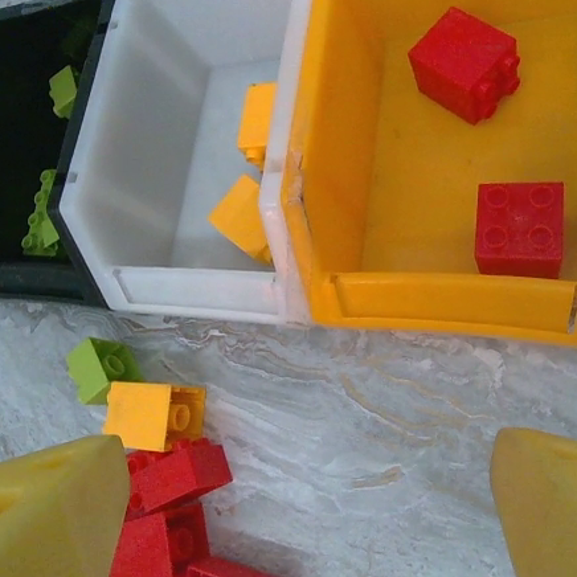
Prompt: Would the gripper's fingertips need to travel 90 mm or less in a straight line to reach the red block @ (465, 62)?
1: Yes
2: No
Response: 2: No

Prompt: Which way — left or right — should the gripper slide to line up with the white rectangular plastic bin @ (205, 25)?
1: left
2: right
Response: 1: left

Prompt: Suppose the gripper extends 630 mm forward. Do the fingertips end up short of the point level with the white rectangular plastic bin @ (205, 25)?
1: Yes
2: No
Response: 2: No

